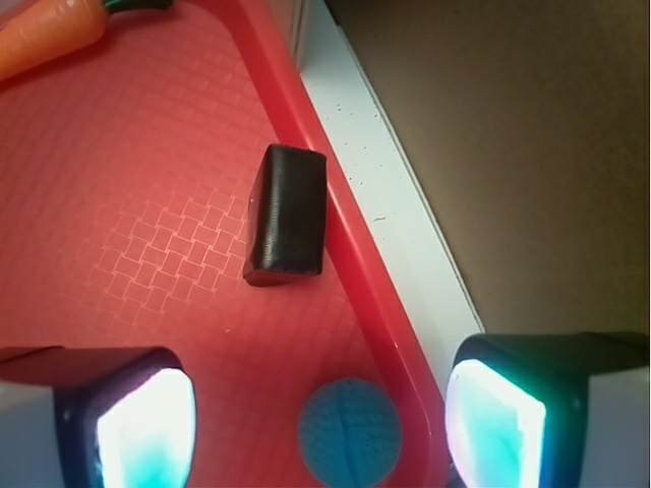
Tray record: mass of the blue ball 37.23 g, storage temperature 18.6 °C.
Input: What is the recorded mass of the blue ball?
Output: 37.23 g
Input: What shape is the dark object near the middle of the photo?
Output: It is a rectangular block.
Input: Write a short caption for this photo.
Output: A gripper with glowing fingertips reaches over a red tray holding several small items.
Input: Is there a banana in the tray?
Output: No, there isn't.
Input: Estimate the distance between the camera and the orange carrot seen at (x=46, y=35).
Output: 0.135 meters.
